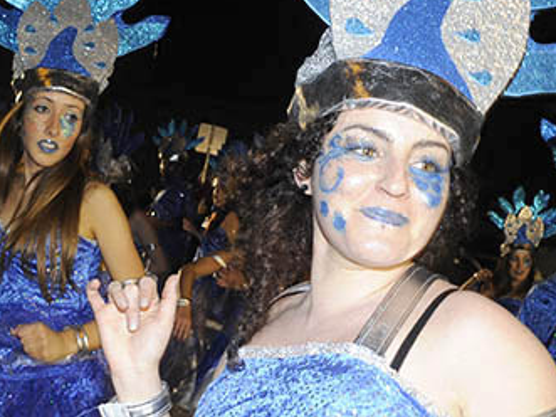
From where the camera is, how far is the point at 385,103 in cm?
198

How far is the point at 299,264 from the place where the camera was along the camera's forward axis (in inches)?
92.7

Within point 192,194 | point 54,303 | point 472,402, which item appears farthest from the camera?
point 192,194

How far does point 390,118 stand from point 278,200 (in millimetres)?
448

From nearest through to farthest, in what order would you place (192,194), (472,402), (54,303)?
(472,402), (54,303), (192,194)

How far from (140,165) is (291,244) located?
655 inches

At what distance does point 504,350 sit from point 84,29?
2514 millimetres

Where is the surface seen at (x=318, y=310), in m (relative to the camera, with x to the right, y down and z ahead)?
(0.08, 0.20, 2.12)

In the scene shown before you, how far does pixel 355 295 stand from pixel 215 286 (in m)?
8.02

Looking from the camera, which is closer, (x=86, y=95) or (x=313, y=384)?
(x=313, y=384)

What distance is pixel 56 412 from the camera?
11.3 feet

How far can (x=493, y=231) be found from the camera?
2359 cm

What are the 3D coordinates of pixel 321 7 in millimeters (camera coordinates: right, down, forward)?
(82, -380, 2119)

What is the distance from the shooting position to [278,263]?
7.74 ft

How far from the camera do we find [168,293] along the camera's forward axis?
2158 millimetres

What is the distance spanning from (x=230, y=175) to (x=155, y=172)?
16.7m

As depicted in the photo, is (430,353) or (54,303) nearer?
(430,353)

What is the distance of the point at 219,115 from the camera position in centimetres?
3484

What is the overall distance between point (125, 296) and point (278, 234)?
15.9 inches

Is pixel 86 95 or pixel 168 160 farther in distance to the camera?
pixel 168 160

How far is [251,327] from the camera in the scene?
7.44 ft

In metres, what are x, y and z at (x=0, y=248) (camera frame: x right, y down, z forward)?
(-0.93, 0.13, 3.67)

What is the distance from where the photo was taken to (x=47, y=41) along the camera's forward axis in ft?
12.7
